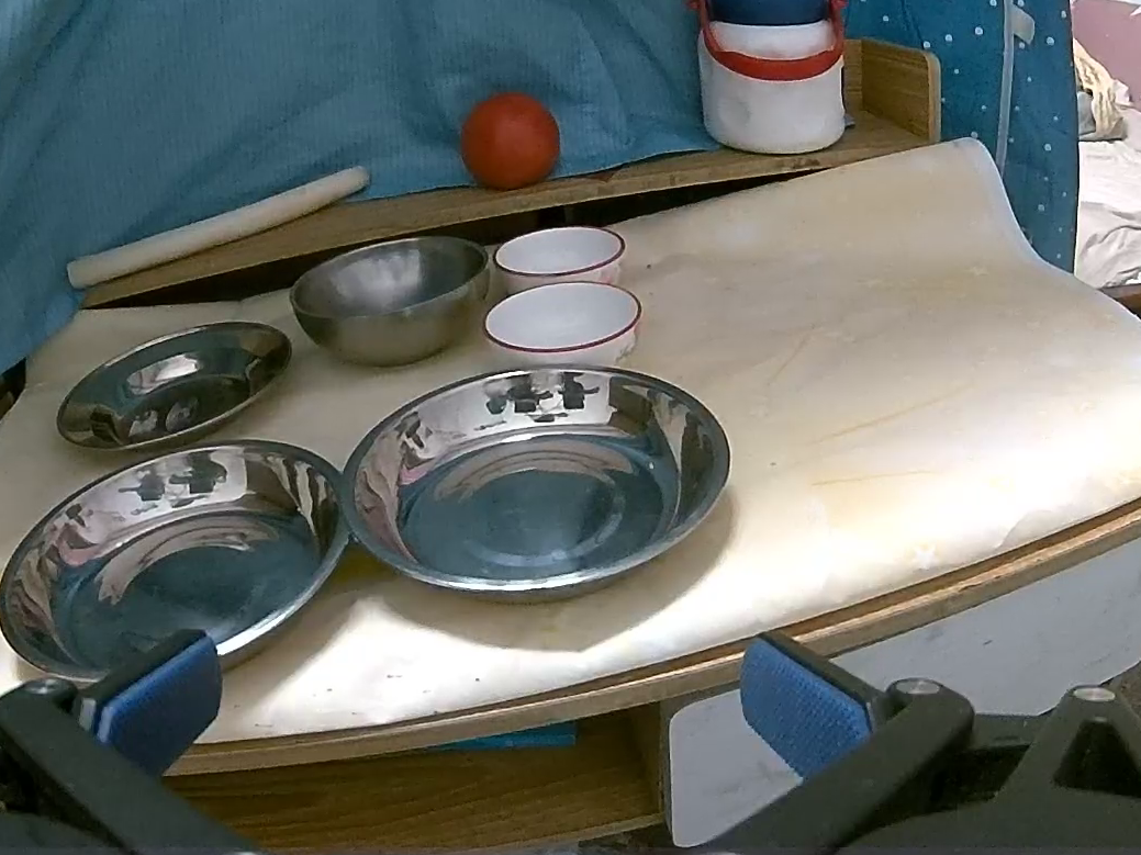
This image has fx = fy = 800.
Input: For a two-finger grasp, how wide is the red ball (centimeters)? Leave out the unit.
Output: 7.3
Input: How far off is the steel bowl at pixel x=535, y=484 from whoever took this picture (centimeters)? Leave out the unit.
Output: 37.1
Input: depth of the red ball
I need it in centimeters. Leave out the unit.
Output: 55.0
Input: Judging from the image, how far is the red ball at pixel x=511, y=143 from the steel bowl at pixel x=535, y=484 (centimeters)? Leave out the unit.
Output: 29.0
